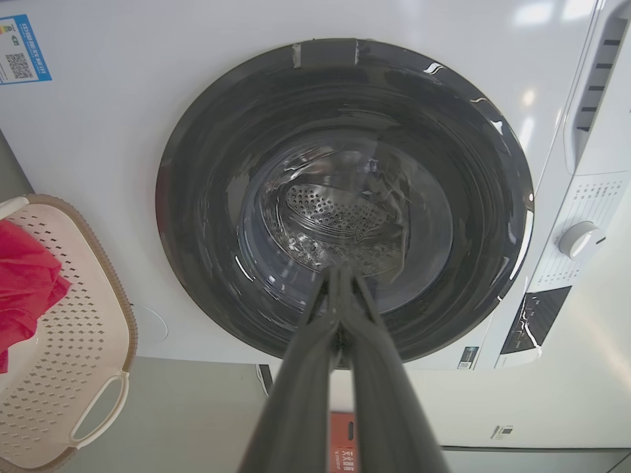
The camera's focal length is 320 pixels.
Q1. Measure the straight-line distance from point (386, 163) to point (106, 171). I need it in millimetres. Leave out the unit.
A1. 379

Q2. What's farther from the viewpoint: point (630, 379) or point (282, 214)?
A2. point (630, 379)

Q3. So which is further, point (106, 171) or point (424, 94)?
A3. point (106, 171)

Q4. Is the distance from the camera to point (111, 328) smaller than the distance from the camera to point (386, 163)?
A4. no

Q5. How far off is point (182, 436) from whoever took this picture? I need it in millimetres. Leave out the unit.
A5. 911

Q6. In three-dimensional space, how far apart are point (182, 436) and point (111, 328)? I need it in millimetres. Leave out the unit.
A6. 565

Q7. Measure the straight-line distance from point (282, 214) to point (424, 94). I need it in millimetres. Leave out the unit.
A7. 263

